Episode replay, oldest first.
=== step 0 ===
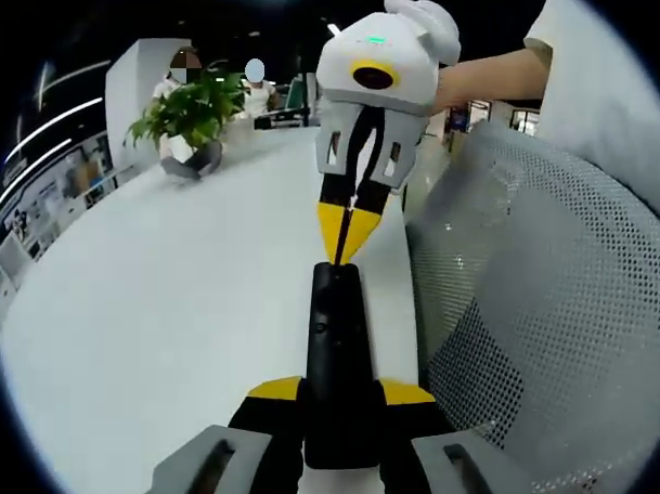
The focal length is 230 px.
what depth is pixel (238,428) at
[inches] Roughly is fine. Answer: Roughly 2 inches
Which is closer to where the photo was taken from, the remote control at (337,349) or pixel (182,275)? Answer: The remote control at (337,349)
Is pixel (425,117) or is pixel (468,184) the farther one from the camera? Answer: Pixel (468,184)
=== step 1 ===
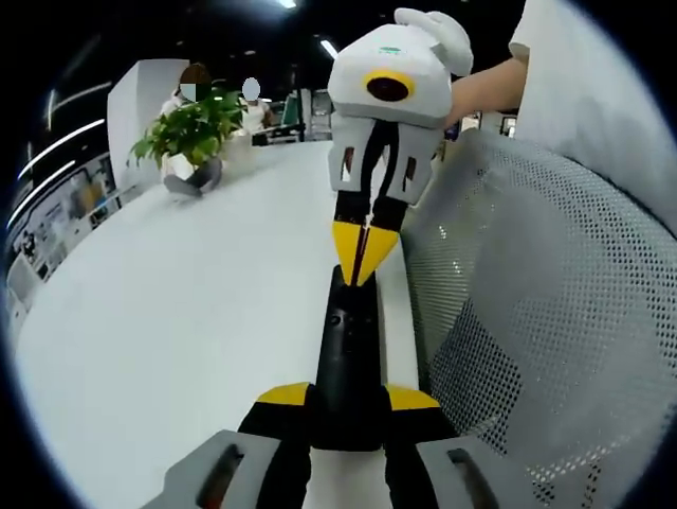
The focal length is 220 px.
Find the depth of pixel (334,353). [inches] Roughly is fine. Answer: Roughly 5 inches
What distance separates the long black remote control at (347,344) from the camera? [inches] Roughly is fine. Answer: Roughly 6 inches
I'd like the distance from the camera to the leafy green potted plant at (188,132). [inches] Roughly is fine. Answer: Roughly 15 inches
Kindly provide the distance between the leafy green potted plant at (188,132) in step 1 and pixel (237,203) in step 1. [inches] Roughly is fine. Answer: Roughly 12 inches
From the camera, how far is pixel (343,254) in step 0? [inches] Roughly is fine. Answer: Roughly 7 inches
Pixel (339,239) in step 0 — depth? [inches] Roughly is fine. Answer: Roughly 7 inches
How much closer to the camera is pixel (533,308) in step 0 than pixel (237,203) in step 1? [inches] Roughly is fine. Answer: 11 inches
